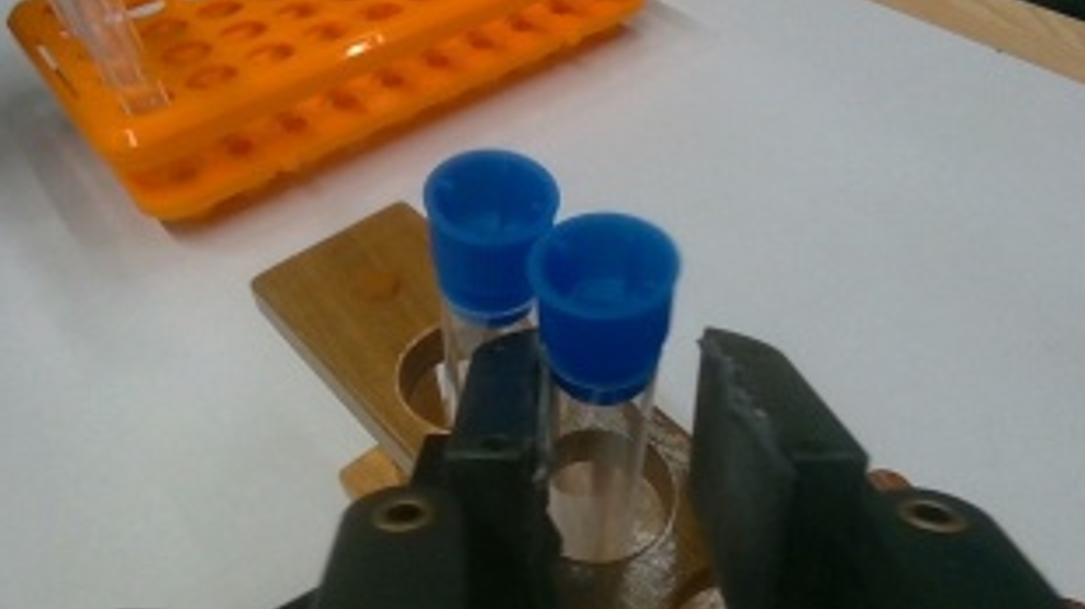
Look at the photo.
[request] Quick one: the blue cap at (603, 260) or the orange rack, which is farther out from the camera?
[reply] orange rack
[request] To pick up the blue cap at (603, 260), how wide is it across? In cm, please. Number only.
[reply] 1
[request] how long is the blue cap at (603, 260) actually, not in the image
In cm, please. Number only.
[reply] 2
